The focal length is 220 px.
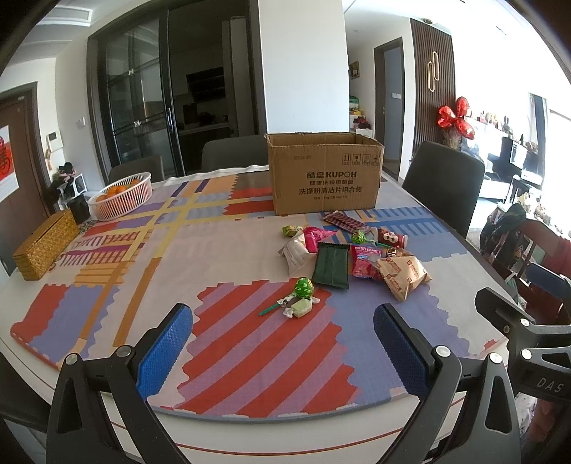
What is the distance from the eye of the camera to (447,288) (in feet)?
0.851

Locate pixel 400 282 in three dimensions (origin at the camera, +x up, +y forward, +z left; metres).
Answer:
(-0.052, 0.254, -0.154)

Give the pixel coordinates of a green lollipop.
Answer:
(302, 287)

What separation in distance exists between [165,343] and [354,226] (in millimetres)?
380

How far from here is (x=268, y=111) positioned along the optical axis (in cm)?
132.1

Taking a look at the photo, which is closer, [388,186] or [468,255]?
[468,255]

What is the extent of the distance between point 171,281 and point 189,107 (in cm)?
385.9

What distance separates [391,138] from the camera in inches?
121.09

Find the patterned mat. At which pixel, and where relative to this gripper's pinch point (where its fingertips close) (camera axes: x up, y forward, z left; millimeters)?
(249, 353), offset (-86, 85, 35)

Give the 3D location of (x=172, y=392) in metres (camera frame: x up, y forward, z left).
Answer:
(-0.158, 0.170, 0.117)

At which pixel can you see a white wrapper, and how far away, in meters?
[296,252], 0.317 meters

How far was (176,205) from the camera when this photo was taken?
564 mm

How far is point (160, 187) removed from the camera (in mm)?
737

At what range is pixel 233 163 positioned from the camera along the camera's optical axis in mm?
900

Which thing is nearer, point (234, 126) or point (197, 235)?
point (197, 235)

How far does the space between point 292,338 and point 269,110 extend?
58.91 inches

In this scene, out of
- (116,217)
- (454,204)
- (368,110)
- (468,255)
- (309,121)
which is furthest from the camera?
(368,110)

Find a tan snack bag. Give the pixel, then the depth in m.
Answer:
[403,273], 0.257 m

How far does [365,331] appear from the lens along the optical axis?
228 millimetres

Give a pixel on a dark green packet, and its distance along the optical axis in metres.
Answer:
(332,264), 0.313 metres

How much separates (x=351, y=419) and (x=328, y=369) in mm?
61

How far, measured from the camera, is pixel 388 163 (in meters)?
3.314

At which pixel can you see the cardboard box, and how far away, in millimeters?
(323, 176), 412 millimeters
